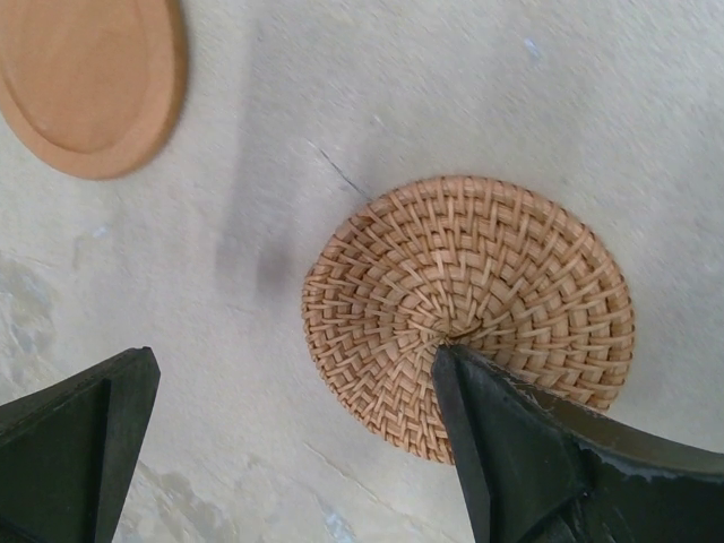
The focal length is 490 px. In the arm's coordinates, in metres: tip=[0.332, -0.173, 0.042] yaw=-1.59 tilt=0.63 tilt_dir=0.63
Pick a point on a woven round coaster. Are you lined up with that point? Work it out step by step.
Woven round coaster: pixel (464, 263)
Where the gripper would land if lowered vertically: (326, 328)
Offset right in the picture ≈ 0.043 m
Offset up in the picture ≈ 0.030 m
Picture right, in the arm's axes = (cos(yaw), sin(yaw)) = (cos(-1.59), sin(-1.59)) = (-0.019, -1.000)
Picture up, in the arm's axes = (-sin(yaw), cos(yaw)) = (1.000, -0.019)
Move = offset right × picture right + offset up × picture up = 0.043 × (-0.019, -1.000) + 0.030 × (1.000, -0.019) = (0.029, -0.044) m
New position = tip + move = (0.332, -0.173) + (0.029, -0.044) = (0.361, -0.217) m
Length of the move = √(0.029² + (-0.044)²) = 0.053 m
Lined up (within 0.02 m)? 0.053 ≥ 0.02, so no
